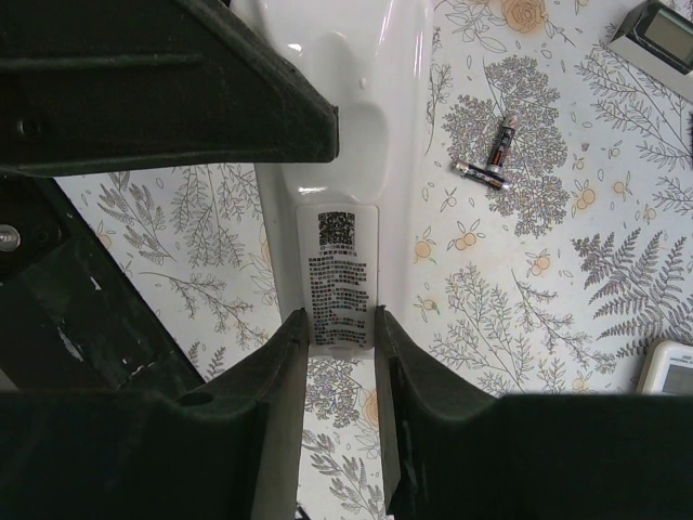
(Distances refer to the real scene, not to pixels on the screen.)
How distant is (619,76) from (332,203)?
301 mm

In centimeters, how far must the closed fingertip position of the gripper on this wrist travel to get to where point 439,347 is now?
20.2

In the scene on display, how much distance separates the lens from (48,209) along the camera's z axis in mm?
306

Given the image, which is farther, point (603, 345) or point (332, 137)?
point (603, 345)

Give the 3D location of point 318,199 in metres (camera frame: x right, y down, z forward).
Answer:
(-0.008, -0.018, 0.122)

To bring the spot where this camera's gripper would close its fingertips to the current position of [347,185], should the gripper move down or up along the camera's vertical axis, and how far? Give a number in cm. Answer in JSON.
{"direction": "up", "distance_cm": 4.1}

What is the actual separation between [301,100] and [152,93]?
0.113 ft

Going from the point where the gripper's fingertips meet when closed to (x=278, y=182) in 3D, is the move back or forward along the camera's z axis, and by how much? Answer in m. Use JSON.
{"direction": "back", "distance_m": 0.030}

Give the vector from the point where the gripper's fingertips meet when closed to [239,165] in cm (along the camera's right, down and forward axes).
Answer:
(-7.6, -9.1, 15.9)

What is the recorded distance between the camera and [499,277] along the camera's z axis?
32.6 cm

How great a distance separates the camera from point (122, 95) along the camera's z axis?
0.319 ft

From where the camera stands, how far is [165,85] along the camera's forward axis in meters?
0.096

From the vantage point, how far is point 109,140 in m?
0.103

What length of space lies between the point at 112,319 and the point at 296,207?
10.48 inches

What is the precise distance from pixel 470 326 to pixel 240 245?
0.611ft

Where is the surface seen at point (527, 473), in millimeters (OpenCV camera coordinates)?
(14, 16, 32)

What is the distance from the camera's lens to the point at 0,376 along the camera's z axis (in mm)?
325

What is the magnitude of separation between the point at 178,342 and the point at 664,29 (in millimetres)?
406

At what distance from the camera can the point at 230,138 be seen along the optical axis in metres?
0.102

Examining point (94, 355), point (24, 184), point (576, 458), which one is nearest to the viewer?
point (576, 458)

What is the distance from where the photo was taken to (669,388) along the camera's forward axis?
0.319 meters

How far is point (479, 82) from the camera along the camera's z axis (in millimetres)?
305

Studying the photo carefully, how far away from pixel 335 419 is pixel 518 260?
189 mm

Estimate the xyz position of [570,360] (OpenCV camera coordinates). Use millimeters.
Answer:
(178, 76, 337)

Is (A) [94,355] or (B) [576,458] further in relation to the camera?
(A) [94,355]

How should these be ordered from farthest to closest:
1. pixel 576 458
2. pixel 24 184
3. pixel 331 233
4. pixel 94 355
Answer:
pixel 94 355
pixel 24 184
pixel 331 233
pixel 576 458

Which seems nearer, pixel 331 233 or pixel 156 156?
pixel 156 156
